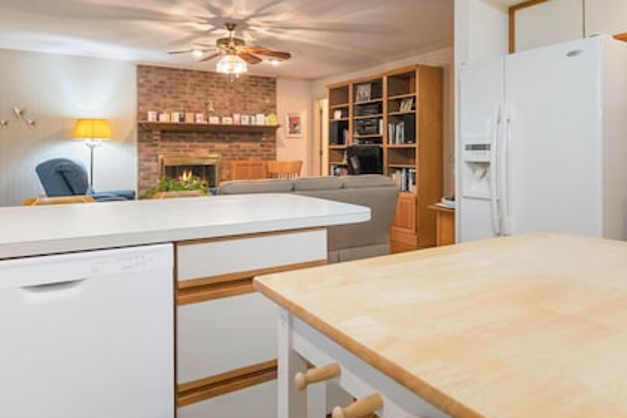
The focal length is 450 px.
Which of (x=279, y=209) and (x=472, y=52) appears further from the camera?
(x=472, y=52)

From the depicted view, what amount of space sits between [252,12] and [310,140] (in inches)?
157

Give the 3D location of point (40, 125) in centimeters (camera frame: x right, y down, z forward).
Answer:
(-367, -114, 613)

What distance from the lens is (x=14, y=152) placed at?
605cm

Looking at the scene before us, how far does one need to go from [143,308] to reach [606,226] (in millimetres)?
2140

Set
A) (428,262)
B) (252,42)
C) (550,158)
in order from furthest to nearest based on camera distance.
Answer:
(252,42)
(550,158)
(428,262)

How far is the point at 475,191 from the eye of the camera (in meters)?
2.85

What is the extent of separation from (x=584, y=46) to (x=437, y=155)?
337cm

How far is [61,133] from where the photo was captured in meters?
6.25

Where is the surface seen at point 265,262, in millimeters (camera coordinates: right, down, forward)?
(-161, 178, 1567)

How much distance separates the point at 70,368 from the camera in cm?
126

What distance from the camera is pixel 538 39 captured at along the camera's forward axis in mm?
2891

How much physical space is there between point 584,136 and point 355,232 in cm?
210

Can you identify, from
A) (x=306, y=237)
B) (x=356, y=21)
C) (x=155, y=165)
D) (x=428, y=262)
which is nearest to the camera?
(x=428, y=262)

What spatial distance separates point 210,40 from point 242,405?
4.55 m

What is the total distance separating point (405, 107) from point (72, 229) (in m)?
4.89

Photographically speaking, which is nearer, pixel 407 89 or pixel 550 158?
pixel 550 158

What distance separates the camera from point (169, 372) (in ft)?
4.62

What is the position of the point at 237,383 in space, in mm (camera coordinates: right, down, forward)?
(-249, 570, 1554)

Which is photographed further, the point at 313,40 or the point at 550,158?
the point at 313,40

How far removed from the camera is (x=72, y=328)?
1252mm

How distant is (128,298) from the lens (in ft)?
4.33

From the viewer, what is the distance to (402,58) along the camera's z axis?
20.3ft
